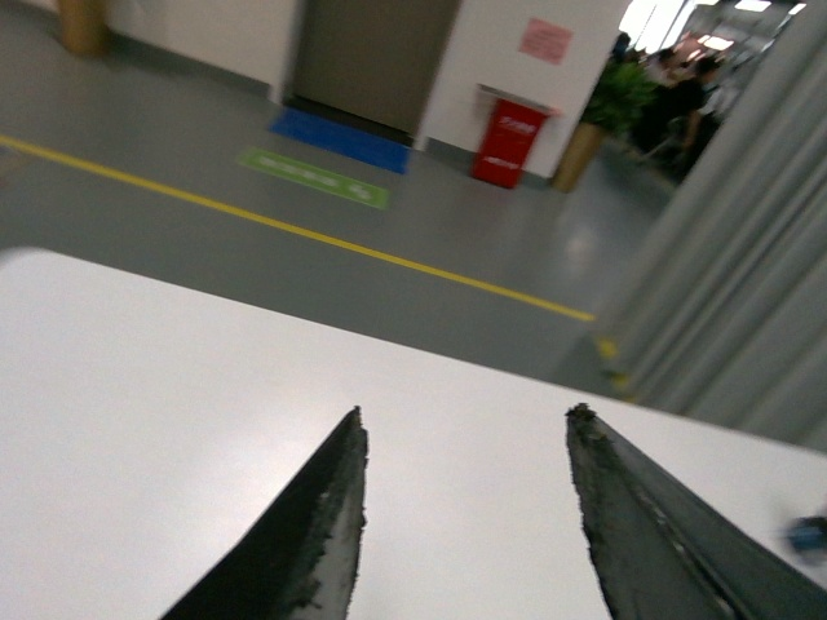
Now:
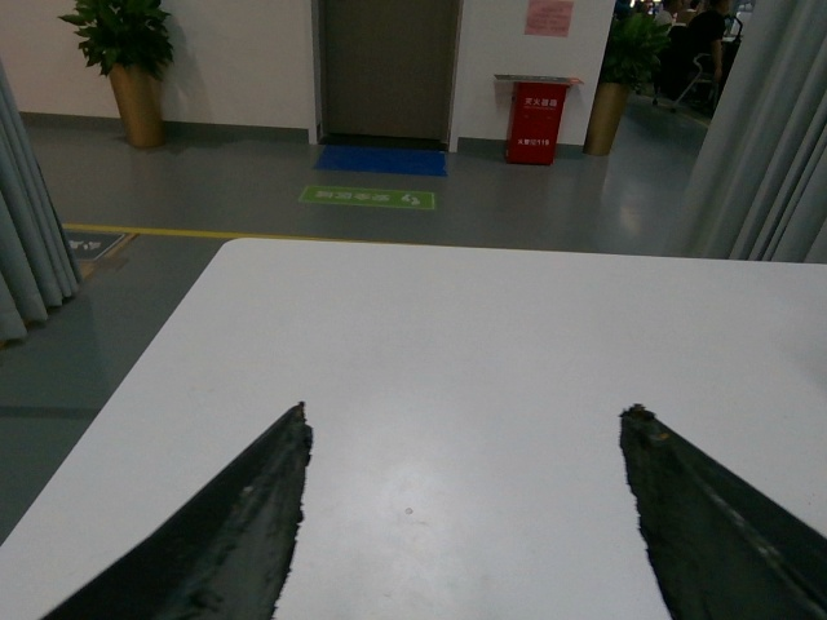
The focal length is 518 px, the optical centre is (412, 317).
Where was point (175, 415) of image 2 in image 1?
out of view
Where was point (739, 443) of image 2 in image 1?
out of view
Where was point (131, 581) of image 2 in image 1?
on the gripper
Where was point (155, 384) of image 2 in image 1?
out of view
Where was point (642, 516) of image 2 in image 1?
on the gripper
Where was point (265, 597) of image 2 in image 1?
on the gripper
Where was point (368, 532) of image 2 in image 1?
out of view
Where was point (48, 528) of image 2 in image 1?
out of view
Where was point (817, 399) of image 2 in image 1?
out of view
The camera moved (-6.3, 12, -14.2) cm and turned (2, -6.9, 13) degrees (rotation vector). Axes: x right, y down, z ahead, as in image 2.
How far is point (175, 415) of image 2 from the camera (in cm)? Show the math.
Match in image 1: out of view, so can't triangulate
Estimated depth ~ 42.0 cm
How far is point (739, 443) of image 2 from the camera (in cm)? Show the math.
Match in image 1: out of view, so can't triangulate
Estimated depth ~ 42.7 cm
